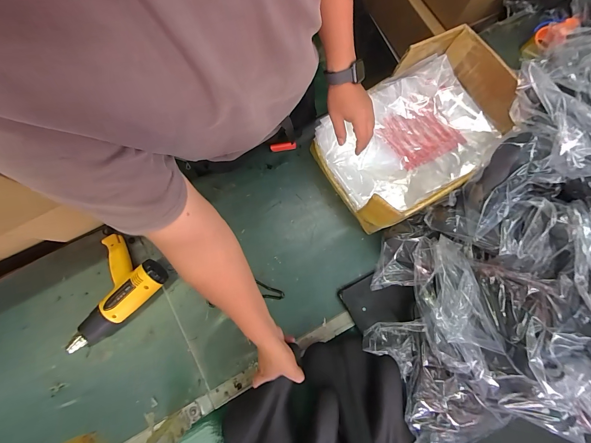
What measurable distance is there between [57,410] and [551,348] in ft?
3.439

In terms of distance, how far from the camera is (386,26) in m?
1.237

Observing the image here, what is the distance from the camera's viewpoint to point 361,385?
0.671 m

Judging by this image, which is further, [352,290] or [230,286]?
[352,290]

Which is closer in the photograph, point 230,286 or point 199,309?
point 230,286

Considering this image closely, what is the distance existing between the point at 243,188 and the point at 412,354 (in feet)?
1.877

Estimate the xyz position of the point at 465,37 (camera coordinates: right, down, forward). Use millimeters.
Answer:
(385, -420, 666)

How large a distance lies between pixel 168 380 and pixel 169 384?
1.0cm

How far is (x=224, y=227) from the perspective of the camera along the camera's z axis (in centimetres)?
45.1

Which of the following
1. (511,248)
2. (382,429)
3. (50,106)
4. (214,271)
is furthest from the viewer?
(382,429)

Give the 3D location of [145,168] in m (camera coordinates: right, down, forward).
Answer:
(-0.134, -0.048, 0.252)

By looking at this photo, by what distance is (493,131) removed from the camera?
0.737m

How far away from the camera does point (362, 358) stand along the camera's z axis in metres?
0.699

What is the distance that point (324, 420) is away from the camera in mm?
631

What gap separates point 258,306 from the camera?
51.0 centimetres

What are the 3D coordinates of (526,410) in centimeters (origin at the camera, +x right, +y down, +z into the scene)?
(47.1, 38.6, 63.6)

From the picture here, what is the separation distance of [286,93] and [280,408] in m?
0.624

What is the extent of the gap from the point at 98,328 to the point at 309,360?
0.506m

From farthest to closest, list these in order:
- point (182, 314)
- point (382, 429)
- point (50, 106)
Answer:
point (182, 314), point (382, 429), point (50, 106)

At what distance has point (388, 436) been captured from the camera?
25.36 inches

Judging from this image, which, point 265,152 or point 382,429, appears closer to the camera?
point 382,429

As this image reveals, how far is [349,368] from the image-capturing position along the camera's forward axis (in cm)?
68.3

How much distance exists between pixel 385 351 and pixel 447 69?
703 millimetres
